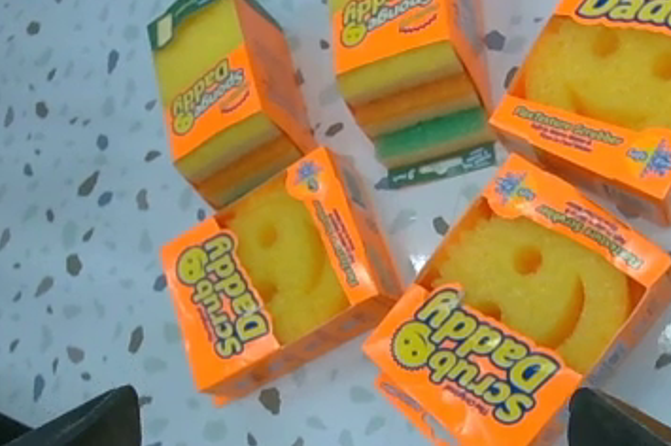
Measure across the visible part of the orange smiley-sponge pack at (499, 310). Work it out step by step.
Physical size ≈ 10.1 cm
Edges: (433, 257), (583, 378)
Apparent size = sqrt((583 - 433)^2 + (378 - 257)^2) = 193 px
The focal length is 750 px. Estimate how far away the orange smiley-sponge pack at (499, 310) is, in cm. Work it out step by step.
Depth = focal length * physical size / apparent size = 750 * 10.1 / 193 = 39.2 cm
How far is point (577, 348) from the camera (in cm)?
35.3
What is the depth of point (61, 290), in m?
0.58
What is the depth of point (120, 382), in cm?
53.5
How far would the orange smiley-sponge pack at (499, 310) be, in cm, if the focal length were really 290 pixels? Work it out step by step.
Depth = focal length * physical size / apparent size = 290 * 10.1 / 193 = 15.2 cm
